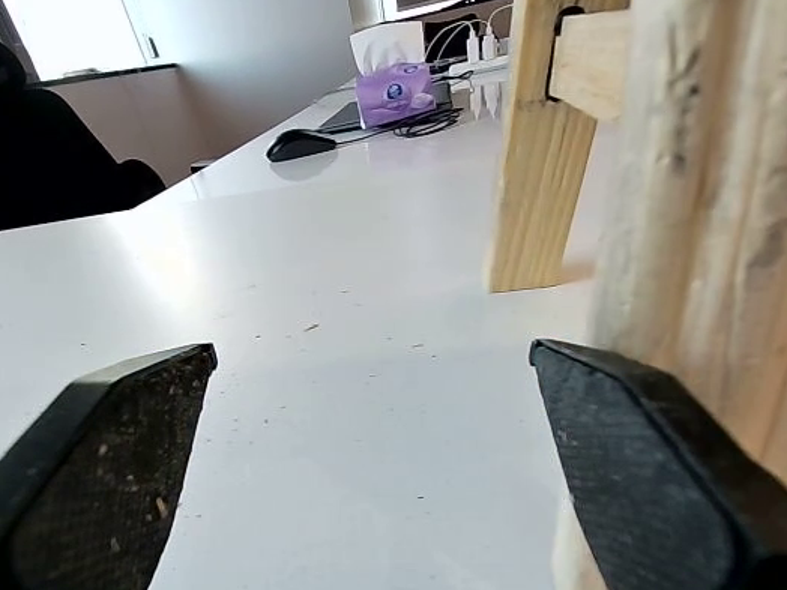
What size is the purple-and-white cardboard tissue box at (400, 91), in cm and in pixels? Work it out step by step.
Physical size ≈ 11.2 cm
Opposite edges: (359, 104), (431, 82)
Apparent size = √((431 - 359)² + (104 - 82)²) = 75 px
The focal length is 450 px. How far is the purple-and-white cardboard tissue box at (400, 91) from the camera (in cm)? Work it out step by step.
Distance from the camera = focal length · physical size / apparent size = 450 · 11.2 / 75 = 67.2 cm
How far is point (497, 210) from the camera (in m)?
0.218
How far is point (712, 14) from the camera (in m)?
0.060
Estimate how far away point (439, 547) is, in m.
0.133
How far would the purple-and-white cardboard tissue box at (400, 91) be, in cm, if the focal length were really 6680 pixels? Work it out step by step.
Distance from the camera = focal length · physical size / apparent size = 6680 · 11.2 / 75 = 997.5 cm
